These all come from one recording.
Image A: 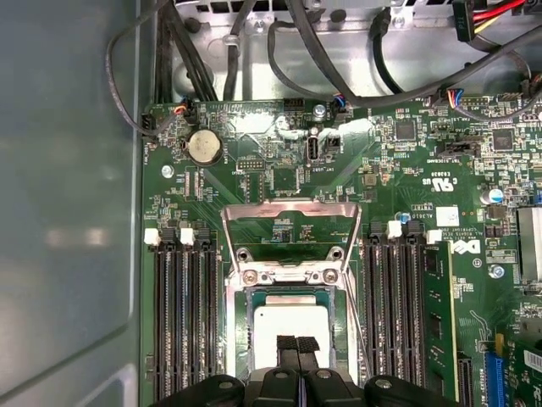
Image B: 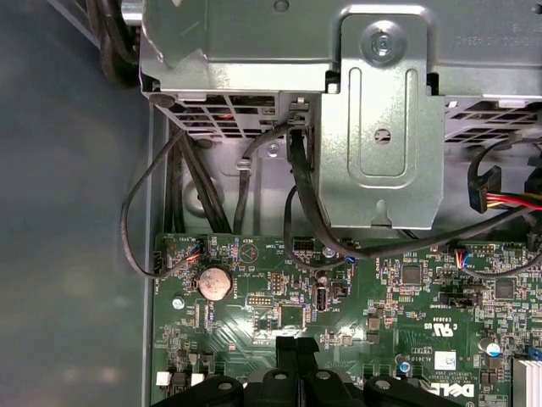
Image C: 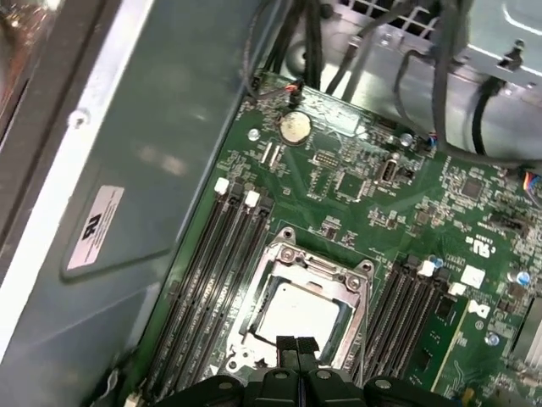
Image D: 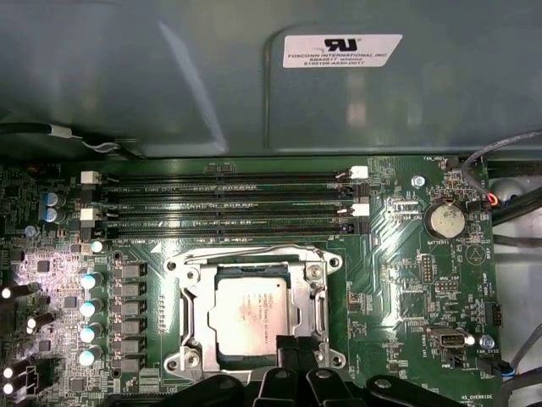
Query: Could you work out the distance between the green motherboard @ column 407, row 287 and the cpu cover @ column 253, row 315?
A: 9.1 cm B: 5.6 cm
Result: A
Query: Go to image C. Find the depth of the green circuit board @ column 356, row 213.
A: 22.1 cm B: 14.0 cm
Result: A
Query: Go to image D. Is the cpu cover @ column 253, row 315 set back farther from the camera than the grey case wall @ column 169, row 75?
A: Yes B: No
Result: A
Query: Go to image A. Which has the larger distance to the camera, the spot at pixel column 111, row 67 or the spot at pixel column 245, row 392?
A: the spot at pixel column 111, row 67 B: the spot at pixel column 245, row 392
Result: A
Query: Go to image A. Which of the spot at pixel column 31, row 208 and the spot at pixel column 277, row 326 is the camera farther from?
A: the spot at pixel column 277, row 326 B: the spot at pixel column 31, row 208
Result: A
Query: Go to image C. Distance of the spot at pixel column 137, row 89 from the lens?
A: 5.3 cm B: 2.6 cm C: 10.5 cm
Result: C
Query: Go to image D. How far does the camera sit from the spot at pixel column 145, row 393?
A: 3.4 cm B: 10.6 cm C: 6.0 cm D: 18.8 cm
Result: D
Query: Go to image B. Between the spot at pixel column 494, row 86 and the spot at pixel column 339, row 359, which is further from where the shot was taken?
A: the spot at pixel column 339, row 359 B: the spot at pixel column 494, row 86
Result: A
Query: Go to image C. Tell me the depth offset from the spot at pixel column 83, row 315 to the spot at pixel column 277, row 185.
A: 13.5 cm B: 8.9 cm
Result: B
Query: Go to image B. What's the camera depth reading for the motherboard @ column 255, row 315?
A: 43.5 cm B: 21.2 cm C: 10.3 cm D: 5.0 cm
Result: B
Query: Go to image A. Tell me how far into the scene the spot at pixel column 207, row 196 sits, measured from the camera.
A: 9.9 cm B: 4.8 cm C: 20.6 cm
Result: C
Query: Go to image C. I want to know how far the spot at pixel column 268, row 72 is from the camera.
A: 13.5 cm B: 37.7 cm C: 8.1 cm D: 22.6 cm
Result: D
